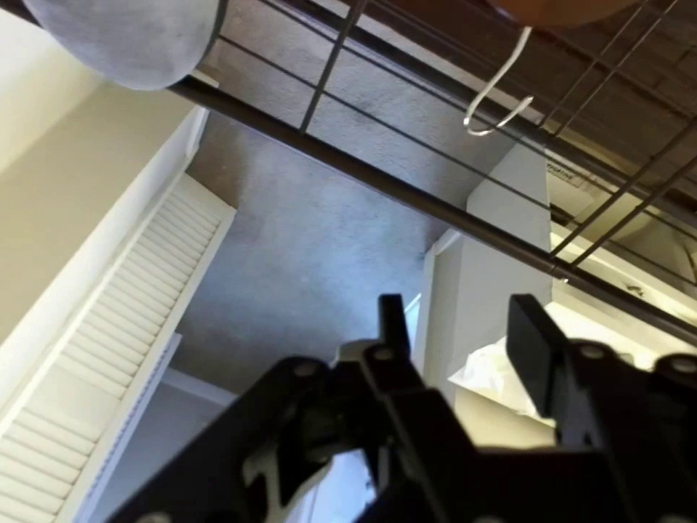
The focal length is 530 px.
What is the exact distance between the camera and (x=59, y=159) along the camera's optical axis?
1.386 m

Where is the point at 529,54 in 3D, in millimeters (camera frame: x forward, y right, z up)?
(540, 185, 211)

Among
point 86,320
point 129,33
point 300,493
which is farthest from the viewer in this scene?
point 86,320

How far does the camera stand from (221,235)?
2.108 m

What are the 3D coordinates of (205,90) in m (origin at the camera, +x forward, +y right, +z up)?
(0.316, -0.084, 0.101)

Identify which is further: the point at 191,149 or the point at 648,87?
the point at 191,149

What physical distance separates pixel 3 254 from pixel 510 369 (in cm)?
115.1

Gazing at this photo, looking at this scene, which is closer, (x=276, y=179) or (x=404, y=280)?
(x=276, y=179)

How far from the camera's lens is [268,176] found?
1.874 metres

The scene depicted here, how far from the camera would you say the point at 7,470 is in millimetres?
1473

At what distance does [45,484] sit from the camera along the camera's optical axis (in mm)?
1518

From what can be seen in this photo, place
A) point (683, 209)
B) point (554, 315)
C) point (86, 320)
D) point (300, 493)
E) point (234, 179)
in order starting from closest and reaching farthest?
1. point (300, 493)
2. point (683, 209)
3. point (554, 315)
4. point (86, 320)
5. point (234, 179)

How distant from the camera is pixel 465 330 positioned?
130.1 cm

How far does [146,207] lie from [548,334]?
72.88 inches

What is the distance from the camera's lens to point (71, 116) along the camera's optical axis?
4.758 ft

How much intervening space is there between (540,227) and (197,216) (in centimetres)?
140.1

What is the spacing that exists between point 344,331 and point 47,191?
136.2 cm

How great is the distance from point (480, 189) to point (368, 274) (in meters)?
0.620

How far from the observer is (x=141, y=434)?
2675 millimetres

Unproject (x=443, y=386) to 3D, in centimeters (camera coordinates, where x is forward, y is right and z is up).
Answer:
(134.5, 24.3, -31.8)

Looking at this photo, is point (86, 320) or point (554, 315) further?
point (86, 320)

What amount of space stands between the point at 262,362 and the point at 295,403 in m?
2.670

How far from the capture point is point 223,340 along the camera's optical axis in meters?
2.622
